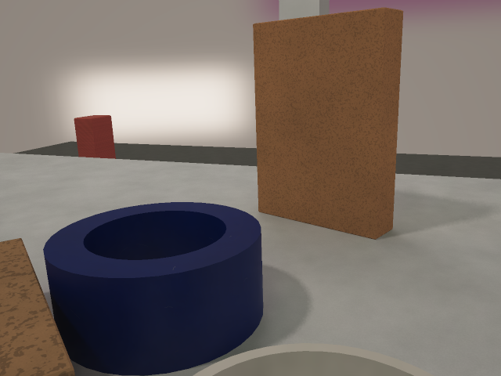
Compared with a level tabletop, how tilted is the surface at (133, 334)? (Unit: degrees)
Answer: 90°.
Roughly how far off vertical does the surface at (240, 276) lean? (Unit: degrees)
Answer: 0°.
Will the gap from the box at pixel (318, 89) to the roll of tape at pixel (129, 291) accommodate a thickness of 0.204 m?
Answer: No.
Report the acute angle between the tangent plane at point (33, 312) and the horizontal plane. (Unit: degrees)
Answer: 0°.
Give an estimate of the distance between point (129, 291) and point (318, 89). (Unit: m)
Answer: 0.231 m.
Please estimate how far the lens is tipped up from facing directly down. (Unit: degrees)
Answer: 75°.
